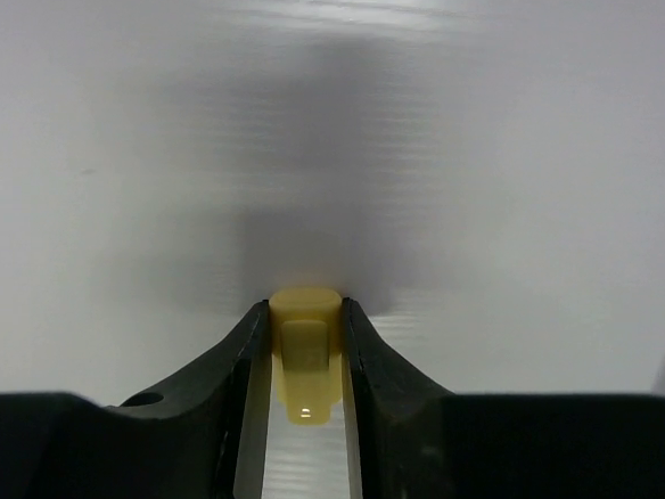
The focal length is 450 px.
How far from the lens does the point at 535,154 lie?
0.132m

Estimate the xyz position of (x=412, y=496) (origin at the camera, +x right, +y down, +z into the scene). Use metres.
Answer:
(0.009, 0.027, 0.048)

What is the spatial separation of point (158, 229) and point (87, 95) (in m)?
0.043

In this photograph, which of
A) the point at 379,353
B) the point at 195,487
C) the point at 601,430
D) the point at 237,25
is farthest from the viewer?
the point at 237,25

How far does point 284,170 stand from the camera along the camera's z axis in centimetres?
13.4

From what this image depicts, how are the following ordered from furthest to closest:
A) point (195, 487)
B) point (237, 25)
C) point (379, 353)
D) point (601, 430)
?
point (237, 25)
point (379, 353)
point (195, 487)
point (601, 430)

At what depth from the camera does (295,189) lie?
13.6 centimetres

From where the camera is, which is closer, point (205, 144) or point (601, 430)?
point (601, 430)

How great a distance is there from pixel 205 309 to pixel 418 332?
73 millimetres

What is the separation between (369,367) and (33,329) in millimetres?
131

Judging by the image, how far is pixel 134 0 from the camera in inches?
4.59

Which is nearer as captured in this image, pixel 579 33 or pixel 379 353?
pixel 379 353

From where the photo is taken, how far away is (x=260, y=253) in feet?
0.473

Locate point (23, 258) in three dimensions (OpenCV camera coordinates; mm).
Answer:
(-102, 3, 145)

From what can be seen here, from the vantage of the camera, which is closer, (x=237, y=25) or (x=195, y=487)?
(x=195, y=487)

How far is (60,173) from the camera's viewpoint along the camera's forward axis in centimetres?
13.4

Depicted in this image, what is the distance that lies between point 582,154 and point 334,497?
16.0 centimetres

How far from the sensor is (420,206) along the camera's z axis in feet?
0.454

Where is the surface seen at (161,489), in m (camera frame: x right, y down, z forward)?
(-0.021, 0.029, 0.053)

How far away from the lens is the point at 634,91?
0.412 feet

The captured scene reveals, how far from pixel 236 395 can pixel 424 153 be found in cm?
8.6

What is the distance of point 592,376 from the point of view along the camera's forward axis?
6.42 inches

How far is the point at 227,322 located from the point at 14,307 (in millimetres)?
74
